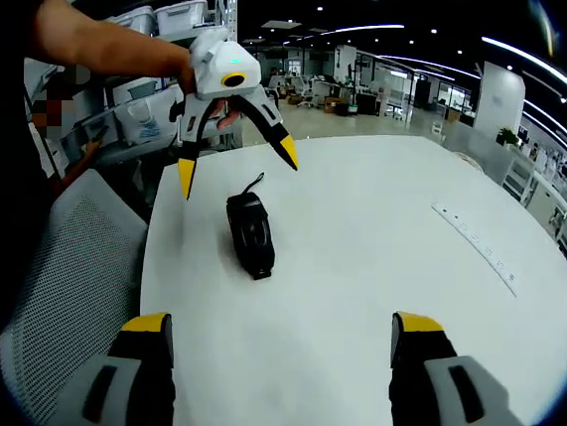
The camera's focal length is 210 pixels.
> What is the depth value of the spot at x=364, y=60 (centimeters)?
Approximately 421.0 centimeters
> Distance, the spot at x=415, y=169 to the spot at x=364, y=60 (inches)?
Approximately 224.4 inches
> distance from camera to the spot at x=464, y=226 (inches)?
Approximately 13.2 inches
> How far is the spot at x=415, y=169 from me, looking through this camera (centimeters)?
Approximately 53.8 centimeters
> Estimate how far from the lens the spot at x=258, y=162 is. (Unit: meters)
Approximately 0.534 meters
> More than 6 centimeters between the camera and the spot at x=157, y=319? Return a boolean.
True
